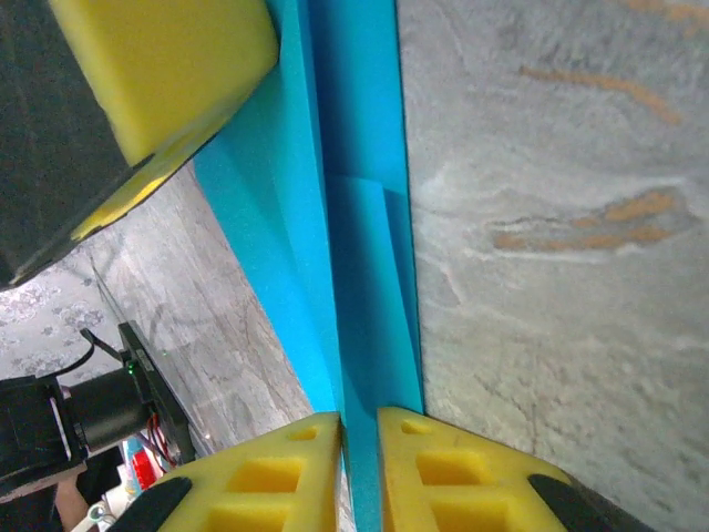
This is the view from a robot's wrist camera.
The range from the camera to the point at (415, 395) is 8.5 centimetres.
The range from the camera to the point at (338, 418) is 8.9 centimetres.
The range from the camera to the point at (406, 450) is 7.2 centimetres.
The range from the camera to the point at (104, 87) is 7.1 centimetres.
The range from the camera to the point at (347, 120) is 7.6 centimetres.
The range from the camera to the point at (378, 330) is 8.6 centimetres.
